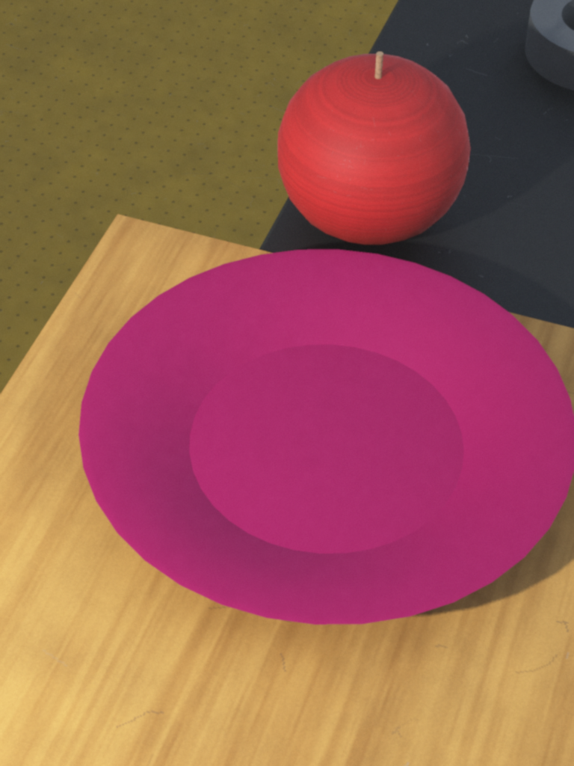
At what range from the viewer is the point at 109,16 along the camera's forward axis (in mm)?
1849

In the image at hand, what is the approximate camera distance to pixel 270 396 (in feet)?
1.776

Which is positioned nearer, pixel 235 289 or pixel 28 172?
pixel 235 289

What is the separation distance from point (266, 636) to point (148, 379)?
10.5 cm

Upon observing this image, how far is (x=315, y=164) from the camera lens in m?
0.562

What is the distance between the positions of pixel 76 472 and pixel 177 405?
0.042 meters

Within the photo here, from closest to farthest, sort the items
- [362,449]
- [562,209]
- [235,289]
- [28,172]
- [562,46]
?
[362,449], [235,289], [562,209], [562,46], [28,172]

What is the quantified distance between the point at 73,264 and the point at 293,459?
1.066 m

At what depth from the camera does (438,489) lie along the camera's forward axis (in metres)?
0.514

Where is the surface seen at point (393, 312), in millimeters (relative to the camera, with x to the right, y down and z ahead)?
(38, -25, 561)

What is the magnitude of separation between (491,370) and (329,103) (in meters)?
0.113

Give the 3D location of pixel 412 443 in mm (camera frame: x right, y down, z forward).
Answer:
(43, 21, 528)

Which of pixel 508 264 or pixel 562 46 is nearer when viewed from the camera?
pixel 508 264

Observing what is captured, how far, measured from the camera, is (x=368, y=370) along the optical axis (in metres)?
0.551

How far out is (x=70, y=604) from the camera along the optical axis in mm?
486

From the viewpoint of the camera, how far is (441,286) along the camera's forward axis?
0.562m

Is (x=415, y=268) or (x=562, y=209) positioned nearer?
(x=415, y=268)

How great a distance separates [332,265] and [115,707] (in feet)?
0.620

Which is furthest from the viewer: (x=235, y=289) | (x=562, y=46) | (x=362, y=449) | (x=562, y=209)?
(x=562, y=46)

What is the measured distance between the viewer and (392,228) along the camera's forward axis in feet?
1.878

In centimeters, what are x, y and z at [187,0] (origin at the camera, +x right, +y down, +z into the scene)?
(-11.9, -46.1, 187.5)

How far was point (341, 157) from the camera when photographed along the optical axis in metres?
0.557

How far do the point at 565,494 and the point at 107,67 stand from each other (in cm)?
137.5
